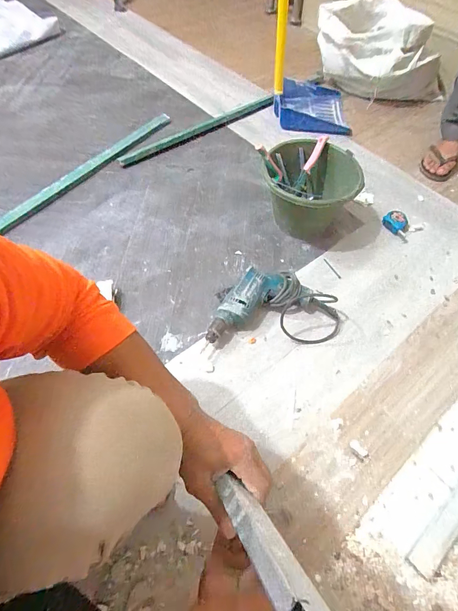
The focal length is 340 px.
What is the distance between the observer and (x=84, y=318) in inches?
16.06

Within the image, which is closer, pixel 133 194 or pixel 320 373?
pixel 320 373

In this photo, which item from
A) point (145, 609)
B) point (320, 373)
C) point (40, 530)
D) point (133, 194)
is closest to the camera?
point (40, 530)

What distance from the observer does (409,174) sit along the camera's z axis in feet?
3.43

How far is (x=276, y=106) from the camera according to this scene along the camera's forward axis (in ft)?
4.08

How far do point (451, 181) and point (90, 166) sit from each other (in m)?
1.12

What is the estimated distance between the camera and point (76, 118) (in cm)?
127.4

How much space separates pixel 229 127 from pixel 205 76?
384 millimetres

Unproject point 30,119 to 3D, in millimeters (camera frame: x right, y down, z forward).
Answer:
(-692, -652, 1255)

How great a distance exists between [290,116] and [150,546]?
129.4 centimetres

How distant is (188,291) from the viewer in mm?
827

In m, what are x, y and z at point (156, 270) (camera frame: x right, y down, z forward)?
(-0.177, -0.087, 0.864)

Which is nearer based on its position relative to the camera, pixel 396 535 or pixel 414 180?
pixel 396 535

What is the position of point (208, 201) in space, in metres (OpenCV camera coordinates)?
(-0.058, -0.312, 1.026)

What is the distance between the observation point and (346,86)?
125.9 cm

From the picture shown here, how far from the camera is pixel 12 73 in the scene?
4.709 ft

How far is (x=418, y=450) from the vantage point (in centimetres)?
62.3

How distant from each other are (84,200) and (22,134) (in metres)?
0.46

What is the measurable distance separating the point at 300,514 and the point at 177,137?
112.8 centimetres

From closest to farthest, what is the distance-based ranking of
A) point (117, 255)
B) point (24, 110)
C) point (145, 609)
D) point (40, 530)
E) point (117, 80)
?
1. point (40, 530)
2. point (145, 609)
3. point (117, 255)
4. point (24, 110)
5. point (117, 80)

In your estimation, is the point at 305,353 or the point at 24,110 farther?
the point at 24,110

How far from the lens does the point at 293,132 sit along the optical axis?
3.866 feet

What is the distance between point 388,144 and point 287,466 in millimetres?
1149
